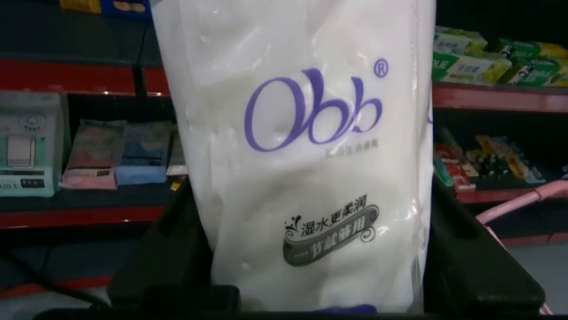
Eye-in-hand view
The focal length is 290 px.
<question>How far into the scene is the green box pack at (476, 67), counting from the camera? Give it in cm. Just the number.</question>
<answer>51</answer>
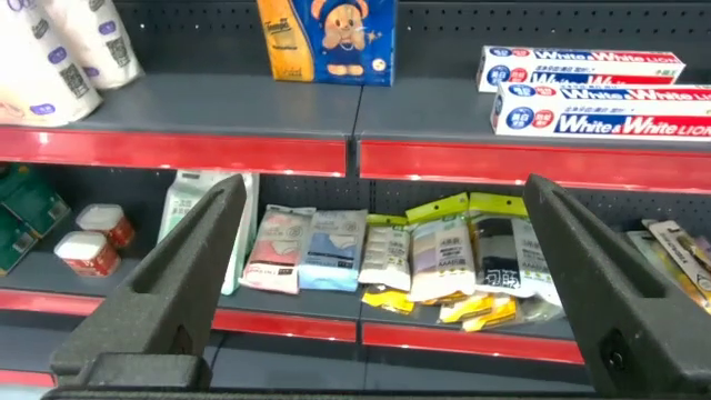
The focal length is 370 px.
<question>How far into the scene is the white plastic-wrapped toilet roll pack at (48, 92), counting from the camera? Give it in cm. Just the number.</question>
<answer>42</answer>
